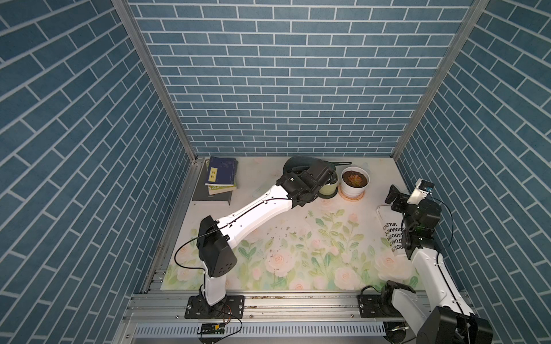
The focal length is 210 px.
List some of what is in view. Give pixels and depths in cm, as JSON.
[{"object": "dark blue book", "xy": [217, 164], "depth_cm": 108.7}]
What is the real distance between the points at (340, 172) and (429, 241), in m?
0.478
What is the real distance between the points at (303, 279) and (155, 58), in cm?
105.8
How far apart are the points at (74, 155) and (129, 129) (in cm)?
22.7
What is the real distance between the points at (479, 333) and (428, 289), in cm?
10.9
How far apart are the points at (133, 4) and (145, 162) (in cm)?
55.0
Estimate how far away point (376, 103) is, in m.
1.006
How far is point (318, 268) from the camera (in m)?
0.841
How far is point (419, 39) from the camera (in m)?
0.806
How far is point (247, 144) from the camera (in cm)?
121.1
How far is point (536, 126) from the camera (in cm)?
56.4
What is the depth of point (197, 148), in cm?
122.2
